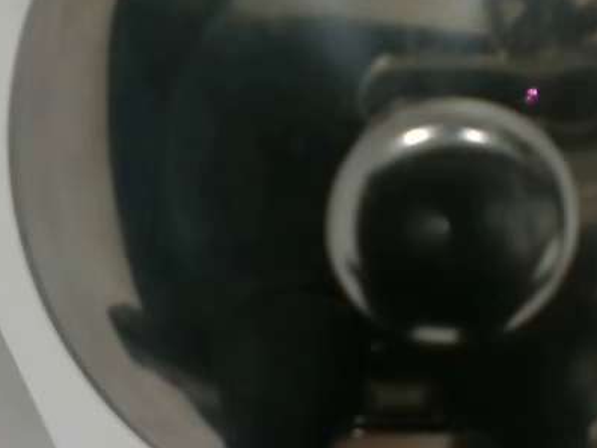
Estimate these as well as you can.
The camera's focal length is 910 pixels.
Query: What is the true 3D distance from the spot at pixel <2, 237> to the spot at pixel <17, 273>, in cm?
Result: That's roughly 1.6 centimetres.
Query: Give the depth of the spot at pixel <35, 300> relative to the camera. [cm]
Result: I'd estimate 35.8 centimetres.
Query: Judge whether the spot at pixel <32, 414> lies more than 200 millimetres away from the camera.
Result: yes
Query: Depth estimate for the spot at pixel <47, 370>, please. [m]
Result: Maybe 0.381 metres.
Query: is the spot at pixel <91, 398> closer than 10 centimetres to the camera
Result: no
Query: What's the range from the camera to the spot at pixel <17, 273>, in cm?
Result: About 35.5 centimetres.
